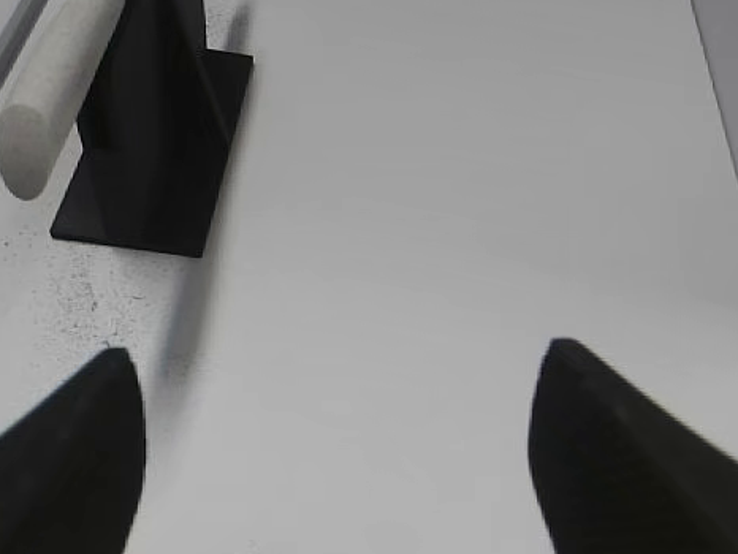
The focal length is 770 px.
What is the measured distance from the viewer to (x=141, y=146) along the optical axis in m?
0.357

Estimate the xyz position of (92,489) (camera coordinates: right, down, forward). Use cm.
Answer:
(-3.4, 2.6, 9.6)

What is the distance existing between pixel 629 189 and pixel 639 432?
38.7cm

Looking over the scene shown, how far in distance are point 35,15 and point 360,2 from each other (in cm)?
21.0

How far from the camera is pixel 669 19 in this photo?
54.8 cm

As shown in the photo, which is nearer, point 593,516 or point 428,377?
point 593,516

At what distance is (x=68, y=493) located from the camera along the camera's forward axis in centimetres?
8.8

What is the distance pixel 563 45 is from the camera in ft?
1.707

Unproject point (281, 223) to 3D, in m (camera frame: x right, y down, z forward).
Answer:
(-0.047, -0.028, 0.412)

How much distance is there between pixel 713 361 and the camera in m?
0.394

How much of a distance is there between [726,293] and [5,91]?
1.368ft

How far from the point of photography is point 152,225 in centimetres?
39.7

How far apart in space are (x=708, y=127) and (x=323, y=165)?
0.244m

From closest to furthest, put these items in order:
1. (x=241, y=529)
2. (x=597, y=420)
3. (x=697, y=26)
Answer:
(x=597, y=420) < (x=241, y=529) < (x=697, y=26)

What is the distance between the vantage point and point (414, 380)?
1.211ft

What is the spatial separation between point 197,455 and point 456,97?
269 mm

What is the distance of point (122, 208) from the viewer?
0.367 m

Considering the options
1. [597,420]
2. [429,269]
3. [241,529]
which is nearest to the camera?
[597,420]

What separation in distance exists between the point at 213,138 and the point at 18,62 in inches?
5.36

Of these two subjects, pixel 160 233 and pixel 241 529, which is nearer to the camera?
pixel 241 529

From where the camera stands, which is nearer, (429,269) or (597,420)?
(597,420)

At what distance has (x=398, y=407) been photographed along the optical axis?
36.1cm

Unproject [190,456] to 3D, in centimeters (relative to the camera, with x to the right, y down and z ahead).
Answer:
(-7.7, 7.7, 33.7)
